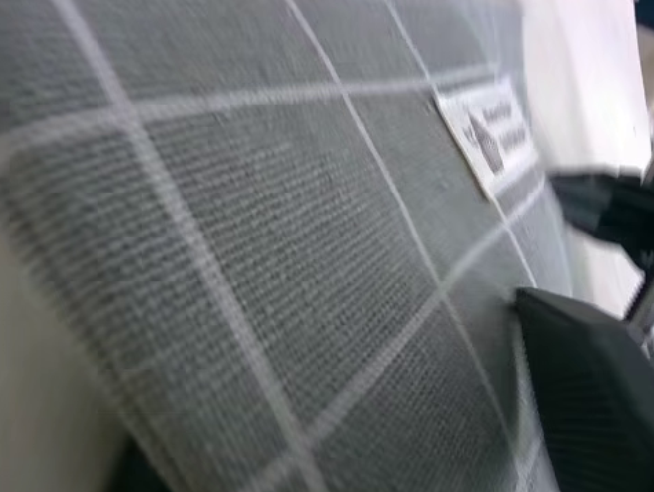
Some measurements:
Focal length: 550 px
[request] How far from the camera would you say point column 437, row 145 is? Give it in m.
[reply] It's 0.110 m away.
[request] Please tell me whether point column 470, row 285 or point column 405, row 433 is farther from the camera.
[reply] Point column 470, row 285 is farther.
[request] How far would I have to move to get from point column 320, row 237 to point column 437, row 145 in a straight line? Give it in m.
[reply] Just about 0.047 m.
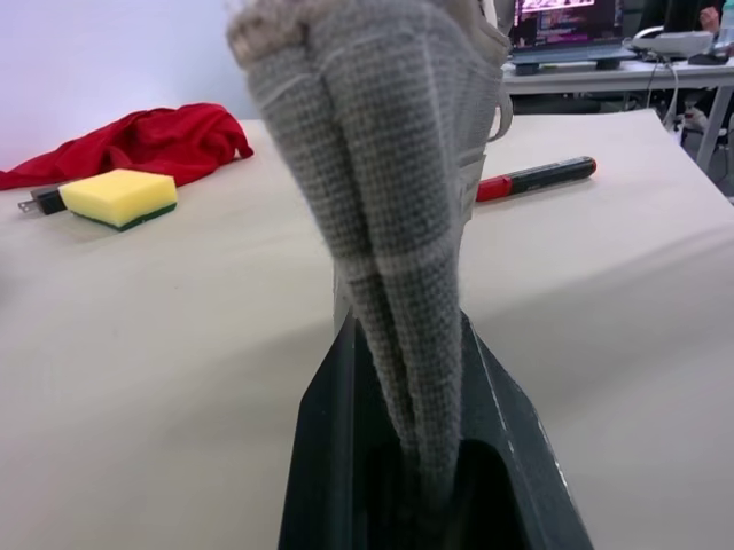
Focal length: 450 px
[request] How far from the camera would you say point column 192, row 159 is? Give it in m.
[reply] It's 0.525 m away.
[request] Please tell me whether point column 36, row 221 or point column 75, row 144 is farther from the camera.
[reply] Point column 75, row 144 is farther.
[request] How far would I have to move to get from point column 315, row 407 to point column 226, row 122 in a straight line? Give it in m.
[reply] Just about 0.548 m.
